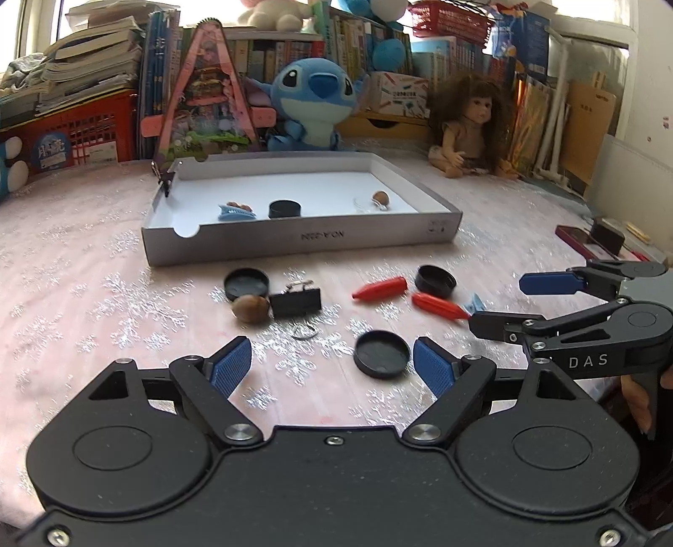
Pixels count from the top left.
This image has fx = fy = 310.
As far as I can tell, the spot at (488,90) is 52 cm from the camera.
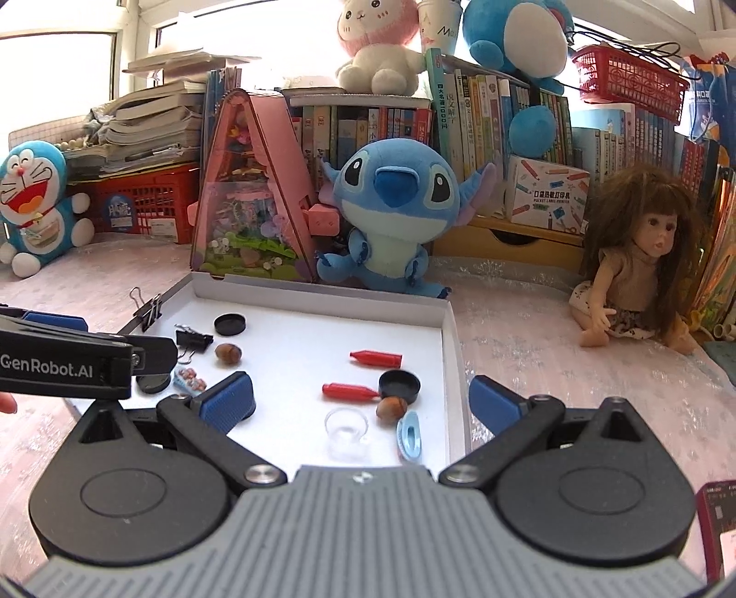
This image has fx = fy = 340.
As far as I can tell, the spot at (286,343) is 32 cm from the camera.
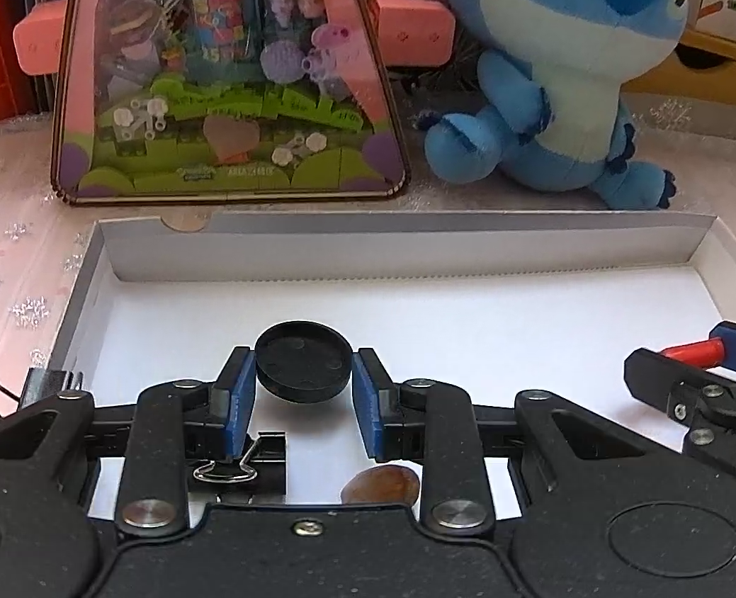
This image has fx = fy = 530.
As far as I can tell, the spot at (146,224) is 19 cm from the camera.
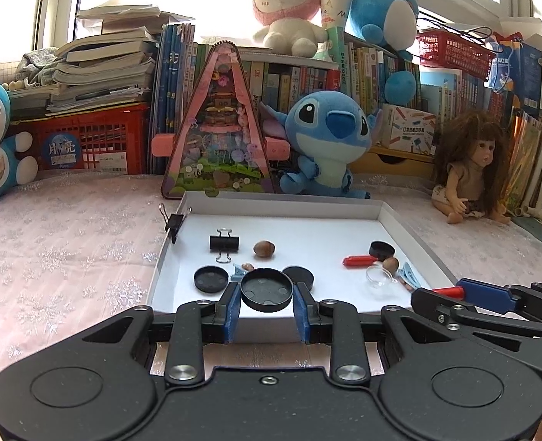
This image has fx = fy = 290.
As far as I can tell, the spot at (485,264) is 35 cm from the camera.
